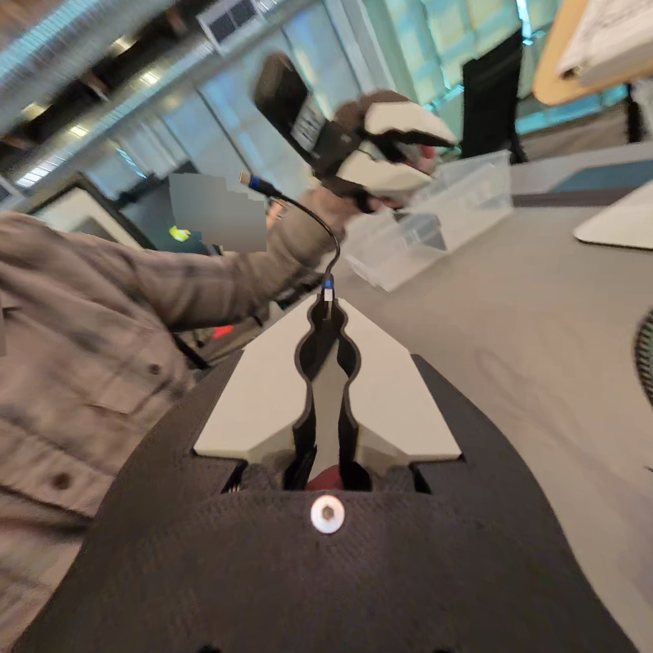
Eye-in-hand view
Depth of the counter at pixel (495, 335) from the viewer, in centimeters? Roughly 30.3 cm.
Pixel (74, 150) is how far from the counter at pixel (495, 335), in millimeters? Best guess: 5230 mm.
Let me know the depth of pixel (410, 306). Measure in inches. 17.2 in from the camera.
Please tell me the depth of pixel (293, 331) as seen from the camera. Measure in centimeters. The depth is 10.5 cm.
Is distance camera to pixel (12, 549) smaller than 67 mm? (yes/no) No
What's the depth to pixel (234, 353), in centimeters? Around 9.4 cm.
